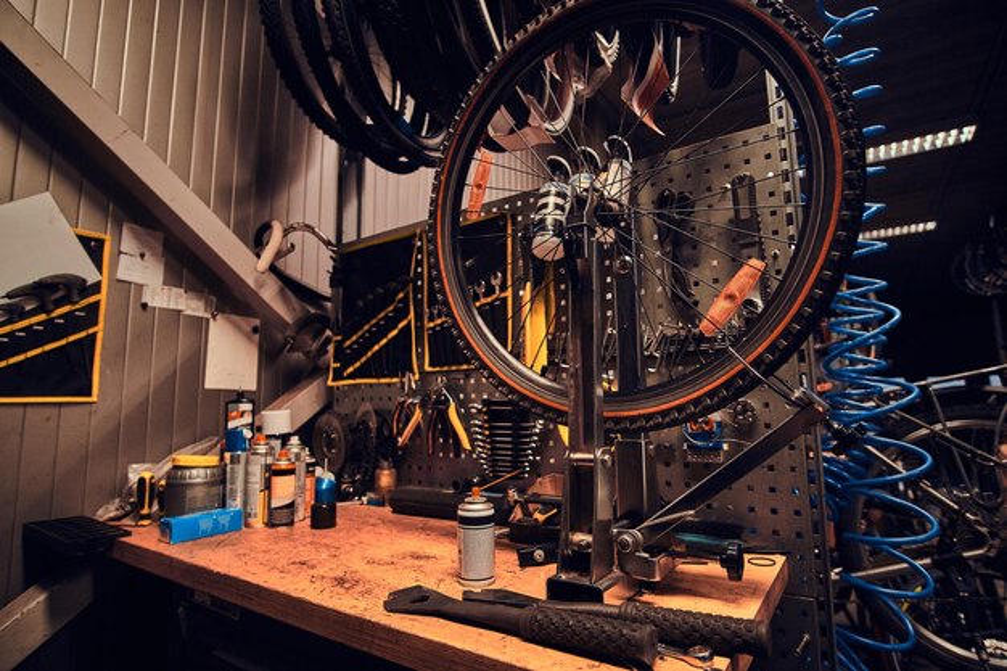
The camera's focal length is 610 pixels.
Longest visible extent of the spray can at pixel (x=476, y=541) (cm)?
11.8
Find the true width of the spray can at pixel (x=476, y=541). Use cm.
4.3
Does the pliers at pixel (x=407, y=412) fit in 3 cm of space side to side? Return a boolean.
False
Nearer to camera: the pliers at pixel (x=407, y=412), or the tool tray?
tool tray
